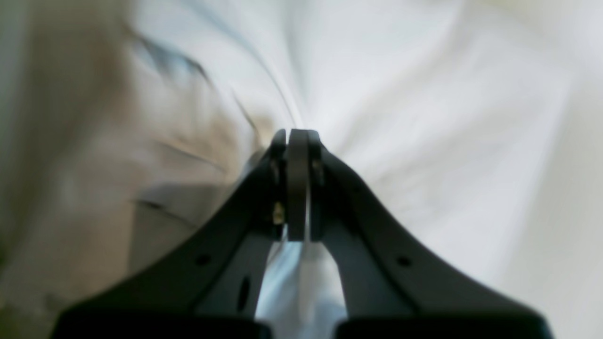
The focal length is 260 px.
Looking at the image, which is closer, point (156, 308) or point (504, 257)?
point (156, 308)

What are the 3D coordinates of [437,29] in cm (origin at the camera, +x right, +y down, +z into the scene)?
(9.9, -10.2, 18.8)

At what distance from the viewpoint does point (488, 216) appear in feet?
0.61

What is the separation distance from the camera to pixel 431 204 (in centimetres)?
18.1

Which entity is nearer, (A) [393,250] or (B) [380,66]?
(A) [393,250]

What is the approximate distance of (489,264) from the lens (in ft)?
0.60

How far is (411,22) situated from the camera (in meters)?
0.18

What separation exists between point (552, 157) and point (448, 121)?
92 mm

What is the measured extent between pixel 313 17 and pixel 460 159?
5.70 inches

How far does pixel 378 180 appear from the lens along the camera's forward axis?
17.7cm

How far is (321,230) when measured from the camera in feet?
0.31

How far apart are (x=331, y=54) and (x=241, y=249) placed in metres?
0.15

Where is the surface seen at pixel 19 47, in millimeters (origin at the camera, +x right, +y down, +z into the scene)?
(-167, -72, 149)

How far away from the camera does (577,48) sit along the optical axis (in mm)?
204

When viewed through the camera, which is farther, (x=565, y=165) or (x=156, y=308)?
(x=565, y=165)

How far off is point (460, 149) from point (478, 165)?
19mm

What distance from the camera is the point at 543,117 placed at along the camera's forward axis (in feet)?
0.65

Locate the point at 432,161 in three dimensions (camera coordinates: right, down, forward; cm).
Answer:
(9.3, -0.6, 18.3)

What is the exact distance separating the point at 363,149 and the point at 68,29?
0.20 metres

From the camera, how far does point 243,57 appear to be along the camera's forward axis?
0.548ft

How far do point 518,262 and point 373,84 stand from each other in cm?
16.8
